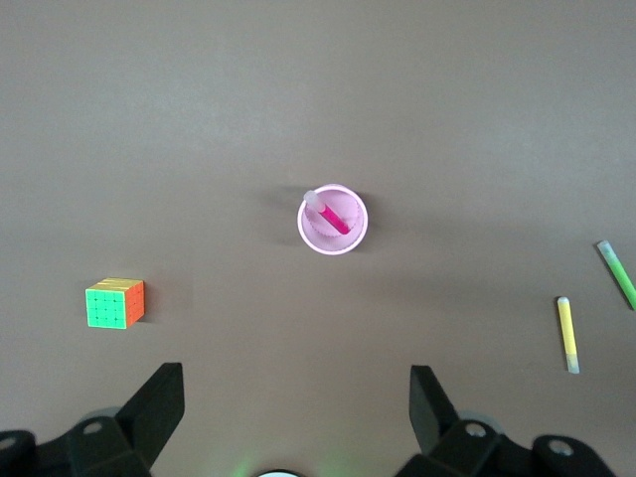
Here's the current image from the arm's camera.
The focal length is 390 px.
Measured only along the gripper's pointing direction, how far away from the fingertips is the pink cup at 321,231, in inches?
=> 17.0
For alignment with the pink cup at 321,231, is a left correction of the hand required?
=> no
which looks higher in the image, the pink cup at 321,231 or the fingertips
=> the pink cup at 321,231
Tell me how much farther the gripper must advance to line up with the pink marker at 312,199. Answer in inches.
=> 12.8
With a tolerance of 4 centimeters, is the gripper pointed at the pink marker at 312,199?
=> no
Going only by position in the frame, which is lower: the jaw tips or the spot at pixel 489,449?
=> the spot at pixel 489,449
